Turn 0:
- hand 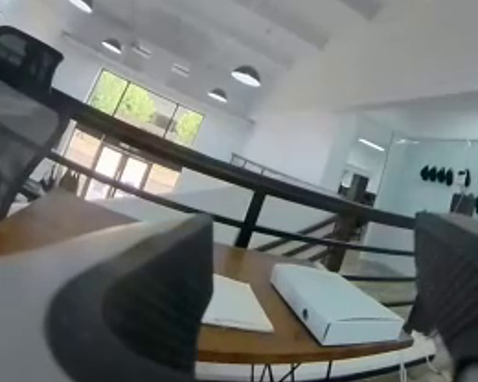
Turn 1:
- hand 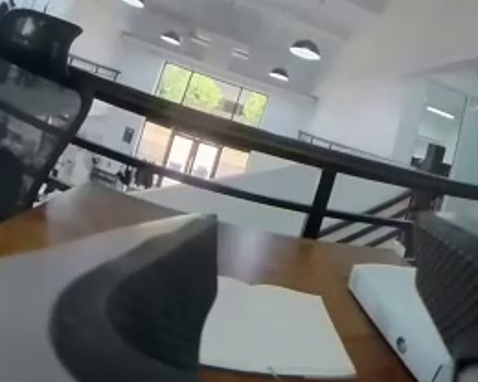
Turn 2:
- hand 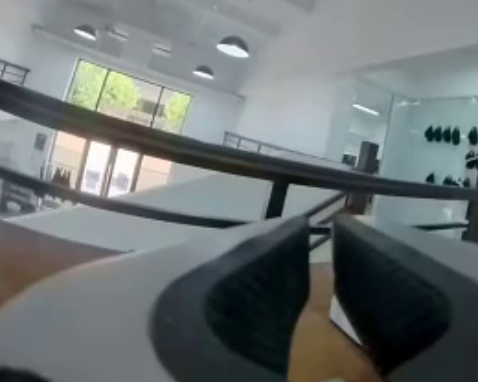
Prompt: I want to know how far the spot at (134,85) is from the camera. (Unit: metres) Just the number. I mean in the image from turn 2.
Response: 6.64

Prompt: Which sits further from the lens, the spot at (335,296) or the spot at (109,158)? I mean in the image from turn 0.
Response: spot at (109,158)

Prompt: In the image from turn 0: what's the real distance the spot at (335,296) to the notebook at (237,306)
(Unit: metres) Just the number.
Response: 0.26

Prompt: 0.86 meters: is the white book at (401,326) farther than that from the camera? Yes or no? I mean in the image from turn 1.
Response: no

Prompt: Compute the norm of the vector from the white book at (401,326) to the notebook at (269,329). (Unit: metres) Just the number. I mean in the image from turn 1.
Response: 0.21

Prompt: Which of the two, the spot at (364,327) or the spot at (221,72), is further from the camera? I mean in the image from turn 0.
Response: spot at (221,72)

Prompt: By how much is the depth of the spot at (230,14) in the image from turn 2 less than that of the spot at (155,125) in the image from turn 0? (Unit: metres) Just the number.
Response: 2.17

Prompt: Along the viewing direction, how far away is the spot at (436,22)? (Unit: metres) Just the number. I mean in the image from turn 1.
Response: 2.39

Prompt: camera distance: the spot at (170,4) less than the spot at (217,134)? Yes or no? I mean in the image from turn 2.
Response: yes

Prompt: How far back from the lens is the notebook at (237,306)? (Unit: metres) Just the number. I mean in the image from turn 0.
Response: 0.71

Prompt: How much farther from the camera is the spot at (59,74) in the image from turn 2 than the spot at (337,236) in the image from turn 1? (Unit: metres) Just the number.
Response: 3.82

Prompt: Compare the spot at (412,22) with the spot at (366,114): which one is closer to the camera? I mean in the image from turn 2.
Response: spot at (412,22)

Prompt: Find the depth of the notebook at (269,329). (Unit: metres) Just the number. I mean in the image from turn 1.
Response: 0.48

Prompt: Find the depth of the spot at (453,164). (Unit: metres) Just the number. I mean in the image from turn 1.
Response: 3.84

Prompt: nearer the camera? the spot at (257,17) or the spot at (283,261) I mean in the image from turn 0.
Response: spot at (283,261)

